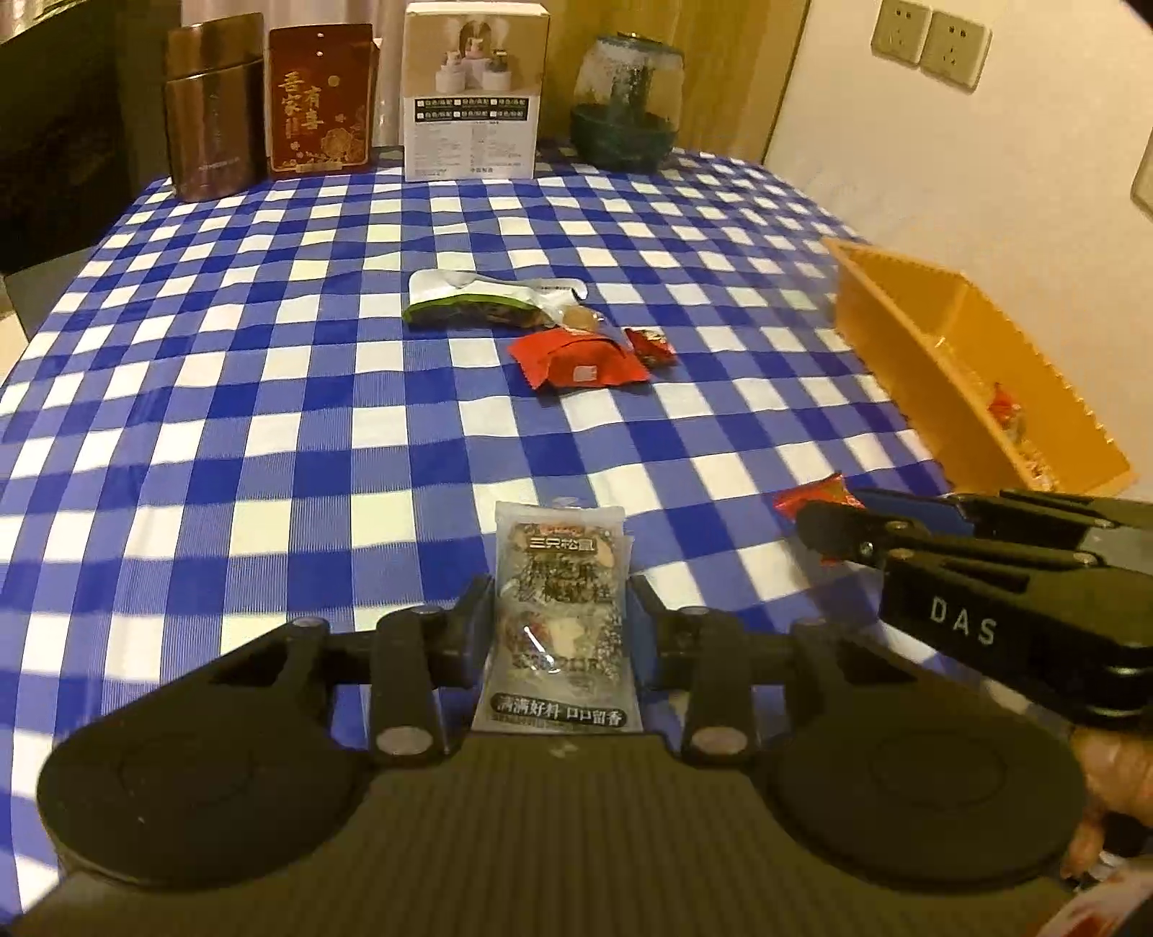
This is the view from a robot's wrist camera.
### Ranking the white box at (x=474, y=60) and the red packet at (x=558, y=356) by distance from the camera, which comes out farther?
The white box.

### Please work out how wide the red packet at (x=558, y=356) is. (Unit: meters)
~0.029 meters.

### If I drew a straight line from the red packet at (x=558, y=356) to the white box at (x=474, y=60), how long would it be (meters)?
~0.344 meters.

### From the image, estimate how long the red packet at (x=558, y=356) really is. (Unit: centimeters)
~6.5 centimeters.

